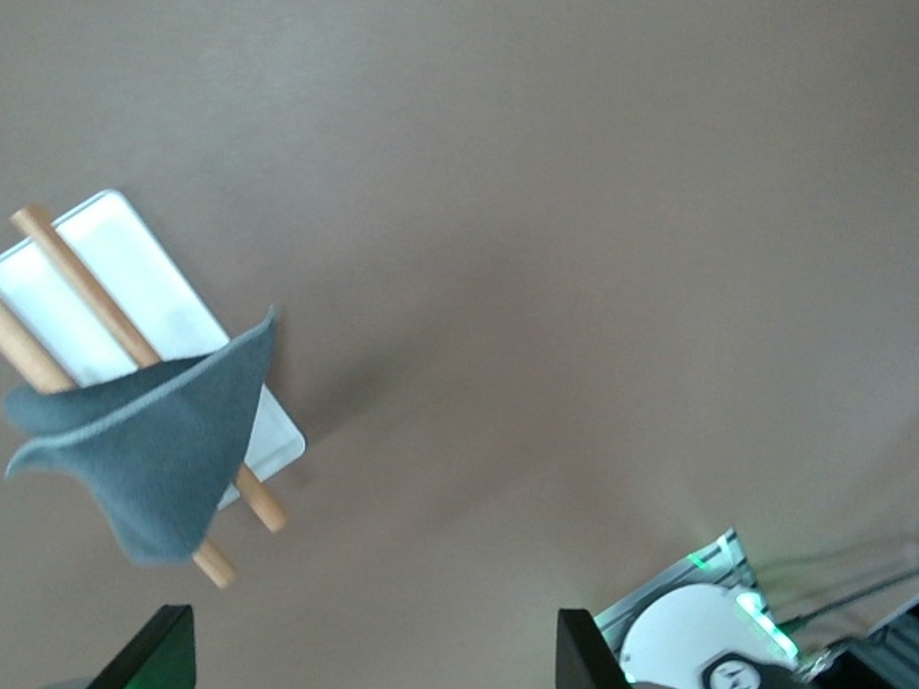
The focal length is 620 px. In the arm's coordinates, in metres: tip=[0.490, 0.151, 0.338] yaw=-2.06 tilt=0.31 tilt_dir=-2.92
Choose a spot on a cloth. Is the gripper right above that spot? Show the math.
Cloth: at (154, 437)
Where the gripper would land: (312, 334)
Gap right in the image: about -0.098 m
Gap up in the image: about -0.023 m
Image right, in the arm's axes = (cos(yaw), sin(yaw)) = (cos(-2.06), sin(-2.06)) = (-0.470, -0.883)
Image up, in the arm's axes = (-sin(yaw), cos(yaw)) = (0.883, -0.470)
Move = gap right * image right + gap up * image up = -0.098 * (-0.470, -0.883) + (-0.023) * (0.883, -0.470) = (0.026, 0.097) m
Goal = tip + move = (0.490, 0.151) + (0.026, 0.097) = (0.516, 0.248) m
Distance to move = sqrt(0.026^2 + 0.097^2) = 0.100 m
Lined up (within 0.02 m)? 0.100 >= 0.02, so no
